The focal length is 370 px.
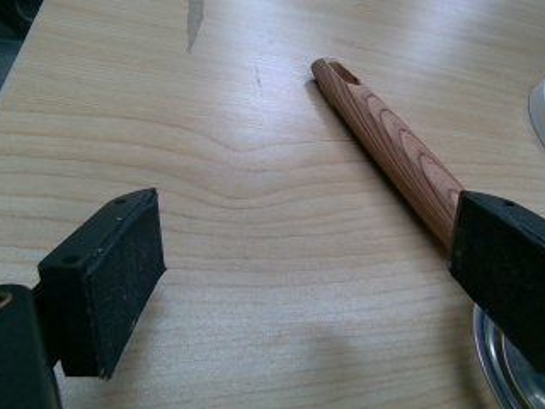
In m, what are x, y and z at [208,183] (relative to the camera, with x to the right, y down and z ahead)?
(-0.024, -0.008, 0.139)

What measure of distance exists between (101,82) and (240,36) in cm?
8.6

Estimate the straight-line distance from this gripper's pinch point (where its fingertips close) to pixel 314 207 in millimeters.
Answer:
34

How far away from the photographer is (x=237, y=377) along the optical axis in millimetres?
102

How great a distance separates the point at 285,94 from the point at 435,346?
12.8 centimetres

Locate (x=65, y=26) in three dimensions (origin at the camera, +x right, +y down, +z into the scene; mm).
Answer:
(-98, -84, 172)

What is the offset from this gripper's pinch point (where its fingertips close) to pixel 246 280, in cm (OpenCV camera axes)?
(-1.7, 1.7, 0.6)

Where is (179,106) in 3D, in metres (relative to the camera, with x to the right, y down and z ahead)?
(-0.040, -0.042, 0.160)

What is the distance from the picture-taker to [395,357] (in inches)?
4.61

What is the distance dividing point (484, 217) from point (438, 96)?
0.17 m

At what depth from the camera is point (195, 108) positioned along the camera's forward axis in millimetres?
162

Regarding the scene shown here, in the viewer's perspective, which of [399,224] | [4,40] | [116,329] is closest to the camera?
[116,329]

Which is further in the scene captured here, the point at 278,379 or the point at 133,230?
the point at 278,379

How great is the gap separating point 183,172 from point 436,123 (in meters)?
0.14

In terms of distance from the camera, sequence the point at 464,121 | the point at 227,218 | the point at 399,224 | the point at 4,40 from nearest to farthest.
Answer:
the point at 227,218
the point at 399,224
the point at 464,121
the point at 4,40

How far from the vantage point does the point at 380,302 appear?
0.13 m

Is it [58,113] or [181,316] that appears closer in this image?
[181,316]

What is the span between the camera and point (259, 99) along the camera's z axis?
0.18 meters

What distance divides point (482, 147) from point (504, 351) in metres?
0.13

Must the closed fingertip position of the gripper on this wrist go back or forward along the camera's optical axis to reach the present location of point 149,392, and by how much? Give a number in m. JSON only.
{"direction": "back", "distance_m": 0.019}

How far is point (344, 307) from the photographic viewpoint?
12.3 cm

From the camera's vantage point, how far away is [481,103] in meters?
0.23

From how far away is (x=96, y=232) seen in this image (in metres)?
0.07

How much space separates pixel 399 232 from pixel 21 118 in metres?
0.15

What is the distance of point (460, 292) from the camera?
140 mm

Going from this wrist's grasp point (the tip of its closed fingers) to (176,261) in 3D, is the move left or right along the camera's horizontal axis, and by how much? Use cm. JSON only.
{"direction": "left", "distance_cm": 3.9}
